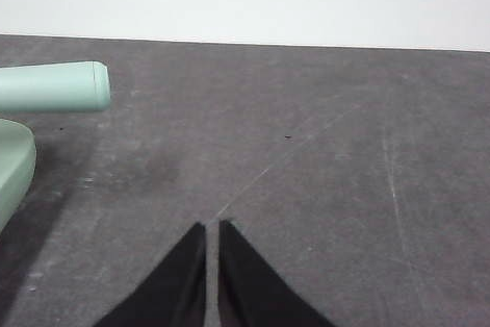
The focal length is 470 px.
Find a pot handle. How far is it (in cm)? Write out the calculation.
Location: (61, 85)
Endpoints: (35, 65), (36, 110)
Span in the image = √((36 - 35)² + (110 - 65)²) = 45 px
Physical span ≈ 2.7 cm
Distance from the camera = focal length · physical span / span in the image = 470 · 2.7 / 45 = 28.2 cm
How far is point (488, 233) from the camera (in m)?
0.347
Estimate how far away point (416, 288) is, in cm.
29.7
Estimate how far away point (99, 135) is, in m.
0.460
